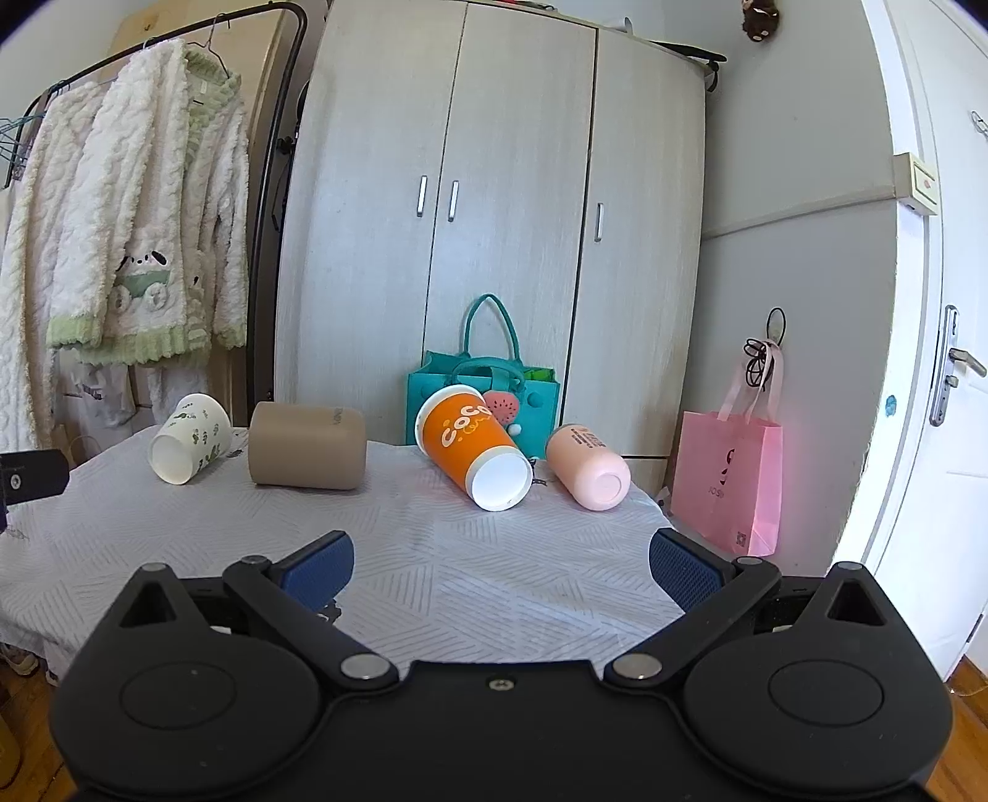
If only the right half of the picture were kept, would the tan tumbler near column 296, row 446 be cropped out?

Yes

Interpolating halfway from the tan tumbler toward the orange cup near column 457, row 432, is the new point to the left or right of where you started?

Right

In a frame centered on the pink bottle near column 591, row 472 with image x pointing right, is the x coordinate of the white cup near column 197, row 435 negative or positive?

Negative

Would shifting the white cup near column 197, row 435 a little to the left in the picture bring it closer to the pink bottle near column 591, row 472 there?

No

